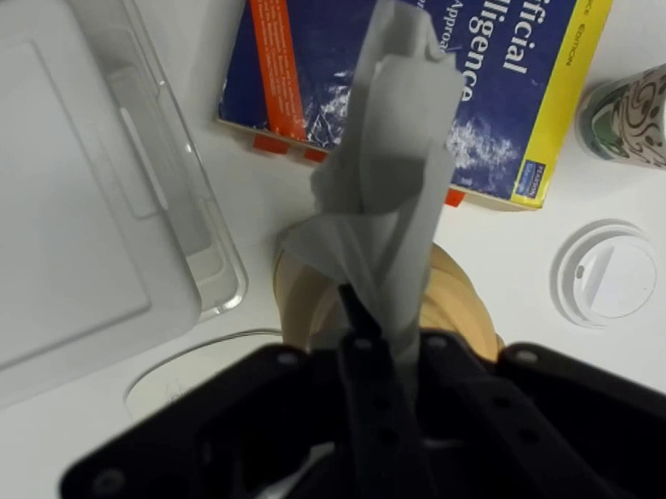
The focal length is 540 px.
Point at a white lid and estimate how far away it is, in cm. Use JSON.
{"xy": [606, 267], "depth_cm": 43.2}
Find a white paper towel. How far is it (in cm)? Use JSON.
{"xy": [363, 241], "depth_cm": 14.2}
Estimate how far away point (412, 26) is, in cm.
14.5
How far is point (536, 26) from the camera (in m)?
0.368
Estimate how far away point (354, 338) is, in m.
0.130
